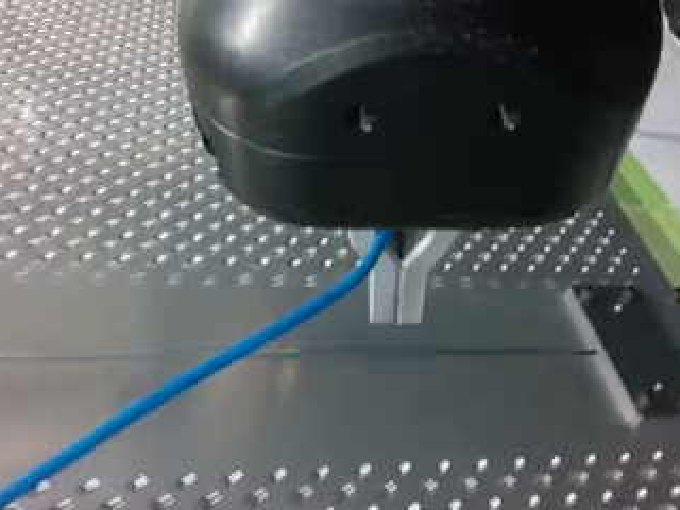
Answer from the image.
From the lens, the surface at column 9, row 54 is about 0.52 m away.
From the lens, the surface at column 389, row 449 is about 0.31 m away.
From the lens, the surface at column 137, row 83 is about 0.52 m away.
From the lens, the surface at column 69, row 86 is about 0.50 m away.
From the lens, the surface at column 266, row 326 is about 0.35 m away.
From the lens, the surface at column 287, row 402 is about 0.32 m away.
